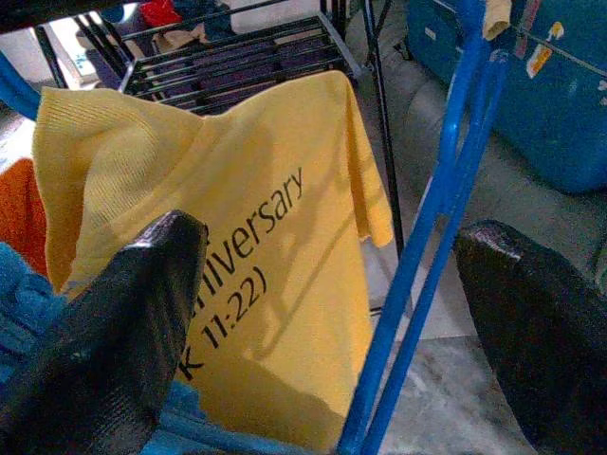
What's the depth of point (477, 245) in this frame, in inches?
3.6 in

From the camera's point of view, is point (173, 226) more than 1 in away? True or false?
true

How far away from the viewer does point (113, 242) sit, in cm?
16.6 cm

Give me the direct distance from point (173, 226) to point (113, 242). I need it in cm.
9.6 cm

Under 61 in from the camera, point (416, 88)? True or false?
true

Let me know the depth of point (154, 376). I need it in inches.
2.8 in

